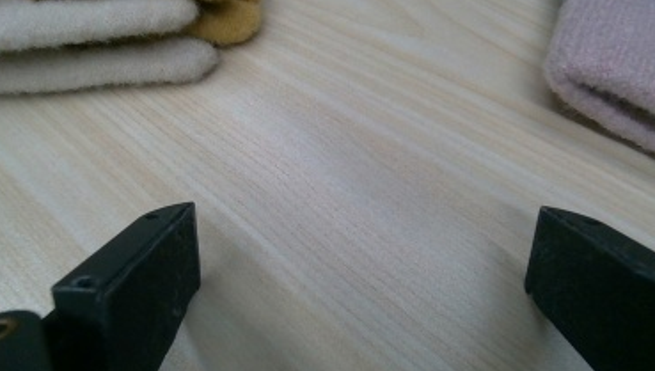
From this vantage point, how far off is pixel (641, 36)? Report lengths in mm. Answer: 116 millimeters
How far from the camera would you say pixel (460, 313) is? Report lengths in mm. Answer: 96 millimeters
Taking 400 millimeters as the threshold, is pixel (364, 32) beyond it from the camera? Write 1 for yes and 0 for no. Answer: 0
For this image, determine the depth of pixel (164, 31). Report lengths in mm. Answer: 121 millimeters
